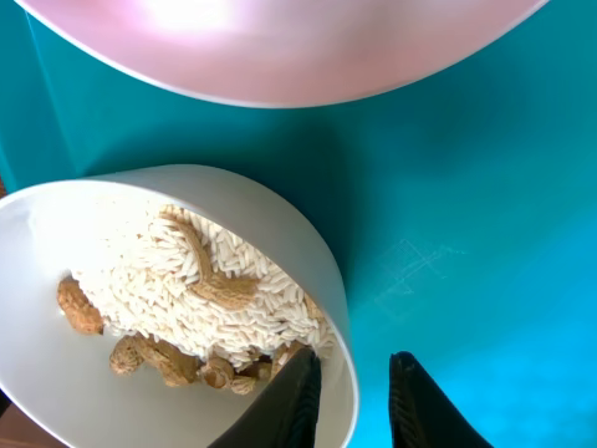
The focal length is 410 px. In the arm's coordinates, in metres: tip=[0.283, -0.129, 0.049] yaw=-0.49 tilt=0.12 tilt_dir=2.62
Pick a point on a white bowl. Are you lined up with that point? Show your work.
White bowl: at (101, 410)
Going straight down, the gripper lands at: (371, 257)
Gap right in the picture ~ -0.093 m
Gap up in the picture ~ -0.052 m
Picture right, in the arm's axes = (cos(yaw), sin(yaw)) = (cos(-0.49), sin(-0.49)) = (0.882, -0.471)
Picture up, in the arm's axes = (-sin(yaw), cos(yaw)) = (0.471, 0.882)
Move = gap right * picture right + gap up * picture up = -0.093 * (0.882, -0.471) + (-0.052) * (0.471, 0.882) = (-0.107, -0.002) m
New position = tip + move = (0.283, -0.129) + (-0.107, -0.002) = (0.176, -0.131) m
Length of the move = sqrt((-0.107)**2 + (-0.002)**2) = 0.107 m
Lined up (within 0.02 m)? 0.107 >= 0.02, so no
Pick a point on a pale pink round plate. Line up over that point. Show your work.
Pale pink round plate: at (261, 54)
Going straight down, the gripper lands at: (371, 257)
Gap right in the picture ~ -0.031 m
Gap up in the picture ~ 0.066 m
Picture right, in the arm's axes = (cos(yaw), sin(yaw)) = (cos(-0.49), sin(-0.49)) = (0.882, -0.471)
Picture up, in the arm's axes = (-sin(yaw), cos(yaw)) = (0.471, 0.882)
Move = gap right * picture right + gap up * picture up = -0.031 * (0.882, -0.471) + 0.066 * (0.471, 0.882) = (0.004, 0.073) m
New position = tip + move = (0.283, -0.129) + (0.004, 0.073) = (0.287, -0.056) m
Length of the move = sqrt(0.004**2 + 0.073**2) = 0.073 m
Lined up to begin with (within 0.02 m)? 0.073 >= 0.02, so no
